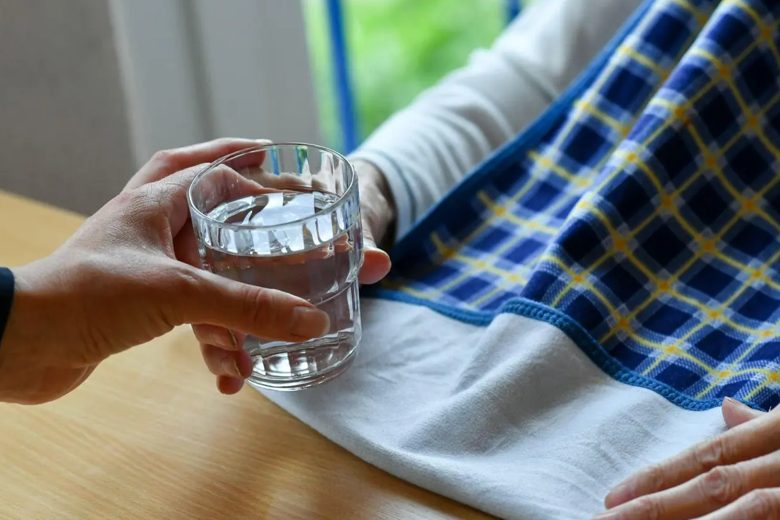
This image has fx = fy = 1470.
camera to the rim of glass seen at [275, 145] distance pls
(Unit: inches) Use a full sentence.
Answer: The depth of the rim of glass seen at [275, 145] is 25.2 inches.
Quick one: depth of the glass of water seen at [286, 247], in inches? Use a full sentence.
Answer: In camera coordinates, the glass of water seen at [286, 247] has a depth of 23.3 inches.
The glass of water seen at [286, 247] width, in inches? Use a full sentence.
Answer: The real width of the glass of water seen at [286, 247] is roughly 2.7 inches.
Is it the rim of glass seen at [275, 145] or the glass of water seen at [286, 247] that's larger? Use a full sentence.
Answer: Size-wise, of the rim of glass seen at [275, 145] and the glass of water seen at [286, 247], the bigger one is the glass of water.
